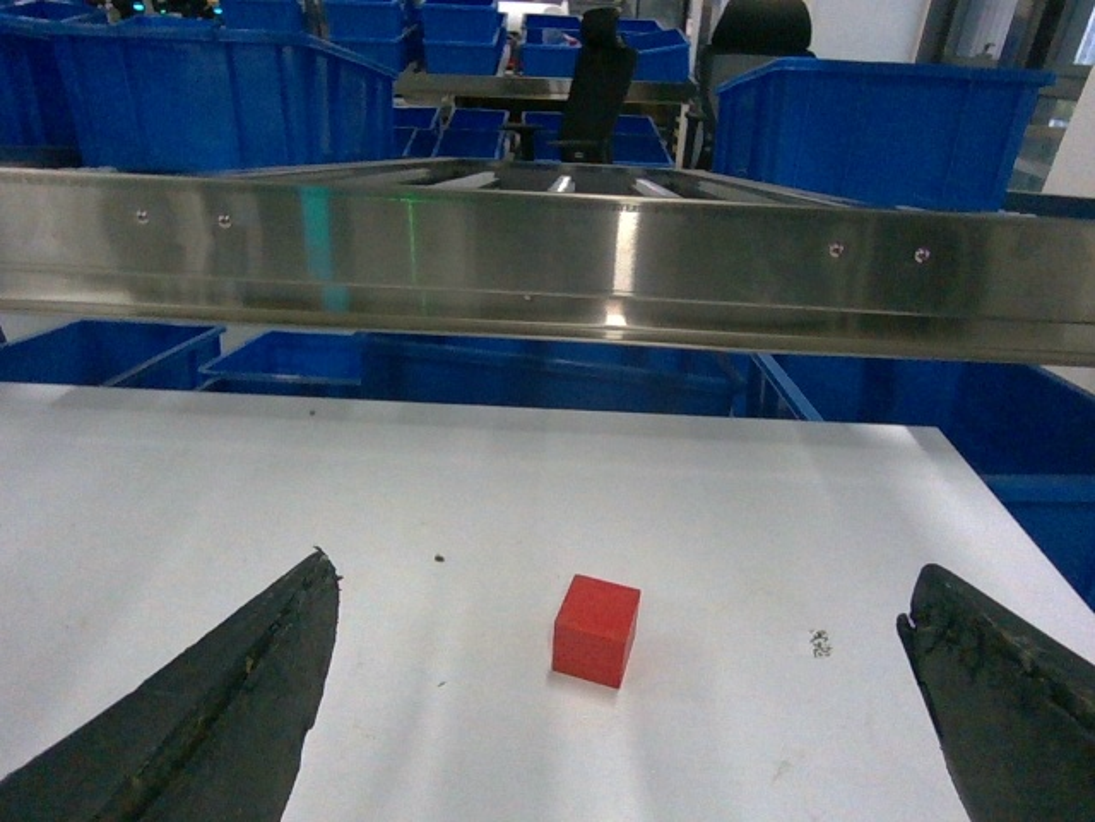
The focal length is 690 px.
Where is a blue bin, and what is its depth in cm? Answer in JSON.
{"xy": [952, 146], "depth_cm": 90.0}
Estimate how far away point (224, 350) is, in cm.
152.5
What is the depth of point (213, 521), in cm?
43.1
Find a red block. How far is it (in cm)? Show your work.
Position in the image: (594, 624)
Opposite edges: (582, 677), (606, 583)
Size in pixels = √((606 − 582)² + (677 − 583)²) = 97 px
True size ≈ 4.7 cm
Depth = focal length × true size / size in pixels = 690 × 4.7 / 97 = 33.4 cm
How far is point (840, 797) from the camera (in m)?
0.290
